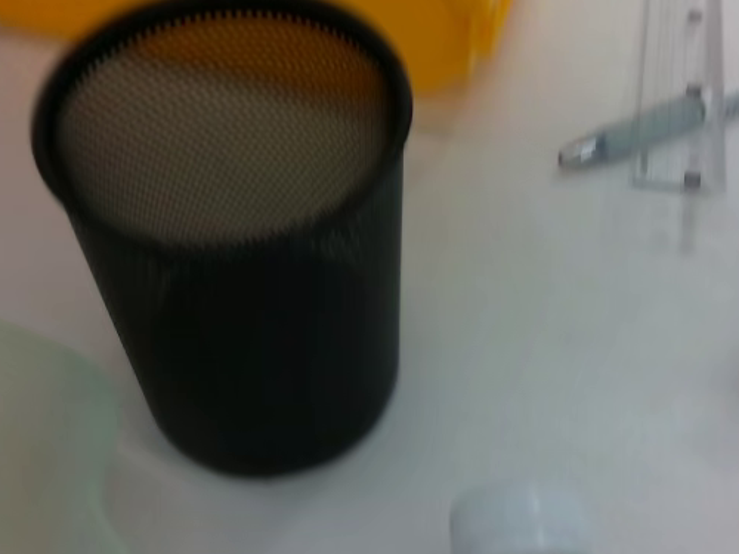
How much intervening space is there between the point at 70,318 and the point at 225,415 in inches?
3.45

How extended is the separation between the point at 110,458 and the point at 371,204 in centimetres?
12.5

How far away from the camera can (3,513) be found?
238 millimetres

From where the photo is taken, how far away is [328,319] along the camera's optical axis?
0.20 meters

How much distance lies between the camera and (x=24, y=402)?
0.798 ft

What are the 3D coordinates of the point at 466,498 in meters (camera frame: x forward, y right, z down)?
(0.244, 0.026, 0.060)

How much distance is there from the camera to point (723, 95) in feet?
1.09

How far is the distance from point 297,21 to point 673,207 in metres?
0.16

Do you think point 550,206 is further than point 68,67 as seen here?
Yes

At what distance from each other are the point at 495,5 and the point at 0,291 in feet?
0.61

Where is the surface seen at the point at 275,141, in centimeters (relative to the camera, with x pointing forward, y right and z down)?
(24.2, -2.5, -3.7)

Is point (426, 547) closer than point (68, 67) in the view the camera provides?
No

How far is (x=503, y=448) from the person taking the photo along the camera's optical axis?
258mm

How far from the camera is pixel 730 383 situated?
0.27m

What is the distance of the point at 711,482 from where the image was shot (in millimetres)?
252

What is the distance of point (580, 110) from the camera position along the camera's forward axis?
34.2cm

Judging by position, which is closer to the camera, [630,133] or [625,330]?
[625,330]

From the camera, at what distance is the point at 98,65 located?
212mm

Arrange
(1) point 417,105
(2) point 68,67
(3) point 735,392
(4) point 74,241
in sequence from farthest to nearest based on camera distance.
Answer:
(1) point 417,105 > (4) point 74,241 > (3) point 735,392 > (2) point 68,67

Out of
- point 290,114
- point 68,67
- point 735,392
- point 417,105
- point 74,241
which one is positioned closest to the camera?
point 68,67

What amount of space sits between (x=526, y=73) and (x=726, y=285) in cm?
11.6

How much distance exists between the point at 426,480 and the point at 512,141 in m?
0.14

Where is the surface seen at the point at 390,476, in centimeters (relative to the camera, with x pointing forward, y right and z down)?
(25.3, 0.6, 5.6)
